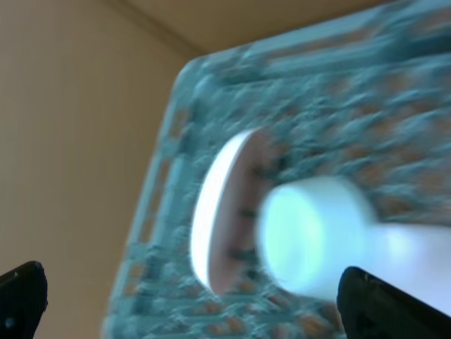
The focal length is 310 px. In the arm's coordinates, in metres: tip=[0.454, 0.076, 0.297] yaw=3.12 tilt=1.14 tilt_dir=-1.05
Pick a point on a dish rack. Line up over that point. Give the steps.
Dish rack: at (365, 88)
Spot straight below the gripper: (431, 303)
Gap right in the picture ≈ 0.001 m
Gap up in the picture ≈ 0.228 m
Picture right, in the arm's axes = (cos(yaw), sin(yaw)) = (cos(3.12), sin(3.12)) = (-1.000, 0.022)
Picture up, in the arm's axes = (-sin(yaw), cos(yaw)) = (-0.022, -1.000)
Move = gap right · picture right + gap up · picture up = 0.001 · (-1.000, 0.022) + 0.228 · (-0.022, -1.000) = (-0.006, -0.228) m
Goal = tip + move = (0.454, 0.076) + (-0.006, -0.228) = (0.448, -0.152) m
Length of the move = √((-0.006)² + (-0.228)²) = 0.228 m
Lined up to begin with (within 0.02 m)? 0.228 ≥ 0.02, so no
